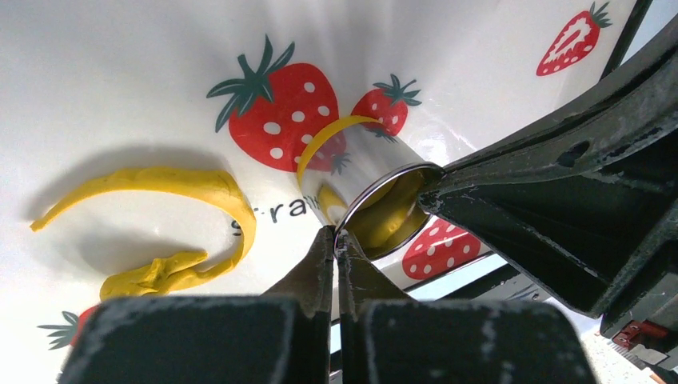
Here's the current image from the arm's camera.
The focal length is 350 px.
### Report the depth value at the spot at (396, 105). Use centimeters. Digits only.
16.4

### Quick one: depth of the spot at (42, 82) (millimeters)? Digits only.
103

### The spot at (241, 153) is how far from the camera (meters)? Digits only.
0.144

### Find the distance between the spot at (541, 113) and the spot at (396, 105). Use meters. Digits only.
0.114

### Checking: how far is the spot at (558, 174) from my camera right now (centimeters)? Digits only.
9.7

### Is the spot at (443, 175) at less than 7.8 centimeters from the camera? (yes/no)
No

